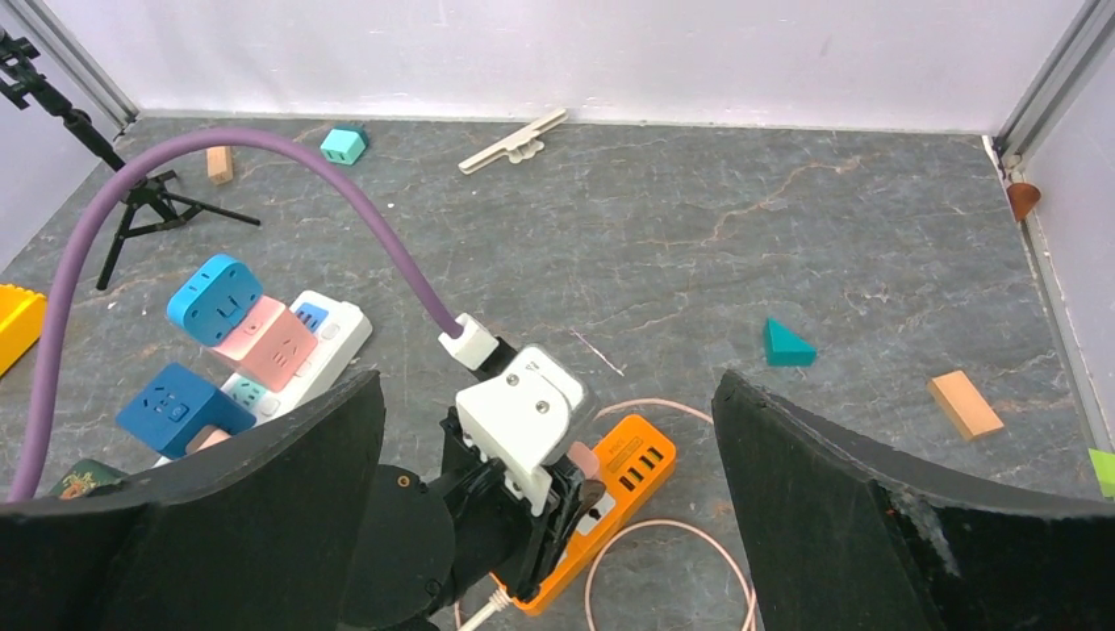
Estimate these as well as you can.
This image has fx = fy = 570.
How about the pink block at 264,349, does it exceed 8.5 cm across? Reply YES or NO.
NO
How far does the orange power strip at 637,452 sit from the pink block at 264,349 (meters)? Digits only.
0.31
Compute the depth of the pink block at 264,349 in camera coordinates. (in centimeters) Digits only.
46
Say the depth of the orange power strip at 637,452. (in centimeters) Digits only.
42
